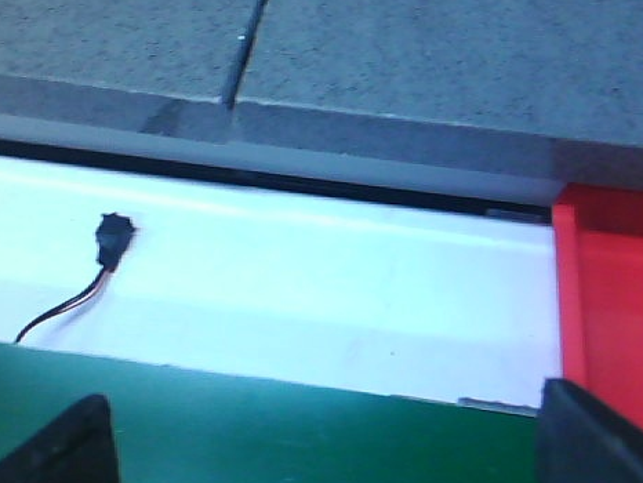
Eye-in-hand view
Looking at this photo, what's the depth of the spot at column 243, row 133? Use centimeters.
approx. 44.9 cm

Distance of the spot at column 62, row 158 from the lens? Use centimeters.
approx. 52.6 cm

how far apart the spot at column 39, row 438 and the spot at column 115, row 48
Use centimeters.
approx. 40.4 cm

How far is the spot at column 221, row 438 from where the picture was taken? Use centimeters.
approx. 32.5 cm

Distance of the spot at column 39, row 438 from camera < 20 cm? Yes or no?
yes

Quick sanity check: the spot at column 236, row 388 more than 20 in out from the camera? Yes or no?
no

